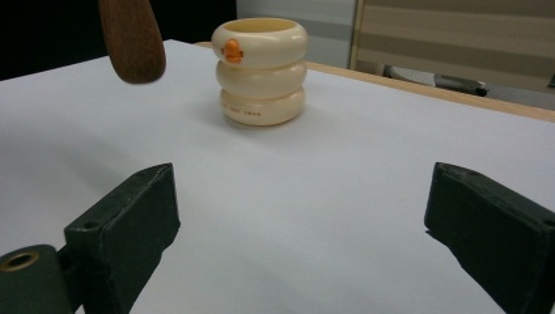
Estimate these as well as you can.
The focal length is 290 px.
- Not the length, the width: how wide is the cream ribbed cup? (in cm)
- 9.8 cm
